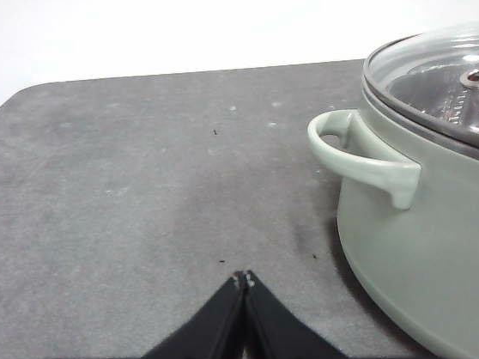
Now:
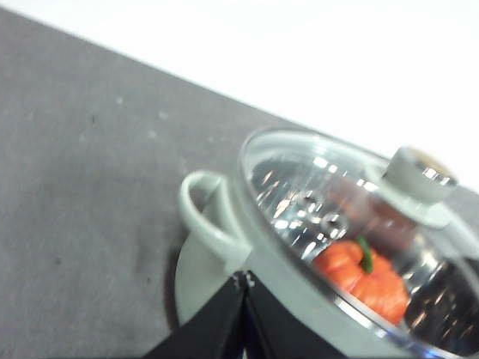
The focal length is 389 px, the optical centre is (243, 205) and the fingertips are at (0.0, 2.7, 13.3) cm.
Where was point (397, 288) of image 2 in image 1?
out of view
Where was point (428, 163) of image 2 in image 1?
out of view
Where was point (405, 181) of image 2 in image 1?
out of view
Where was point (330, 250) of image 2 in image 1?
out of view
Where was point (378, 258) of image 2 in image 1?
out of view
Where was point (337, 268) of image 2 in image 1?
out of view
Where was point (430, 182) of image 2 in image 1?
out of view
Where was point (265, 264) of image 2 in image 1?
[450, 175]
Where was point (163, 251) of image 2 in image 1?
[320, 225]
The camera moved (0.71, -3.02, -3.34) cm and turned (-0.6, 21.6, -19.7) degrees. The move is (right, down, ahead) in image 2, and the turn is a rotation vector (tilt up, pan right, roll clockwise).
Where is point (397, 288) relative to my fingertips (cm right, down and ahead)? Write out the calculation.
In image 1: out of view, so can't triangulate
Estimated depth: about 30.4 cm
Right of the camera = (x - centre x) * depth / focal length = (397 - 243) * 30.4 / 389 = 12.0 cm
Down from the camera = (y - centre y) * depth / focal length = (288 - 205) * 30.4 / 389 = 6.5 cm
From the fingertips = (right, down, depth) - fingertips = (12.0, 6.5, 30.4) - (0.0, 2.7, 13.3) = (12.0, 3.8, 17.1) cm
Between the fingers? no
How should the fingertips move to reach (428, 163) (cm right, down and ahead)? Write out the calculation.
In image 1: out of view, so can't triangulate
Estimated depth: about 26.3 cm
Right of the camera = (x - centre x) * depth / focal length = (428 - 243) * 26.3 / 389 = 12.5 cm
Down from the camera = (y - centre y) * depth / focal length = (163 - 205) * 26.3 / 389 = -2.8 cm
From the fingertips = (right, down, depth) - fingertips = (12.5, -2.8, 26.3) - (0.0, 2.7, 13.3) = (12.5, -5.5, 13.0) cm
Between the fingers? no
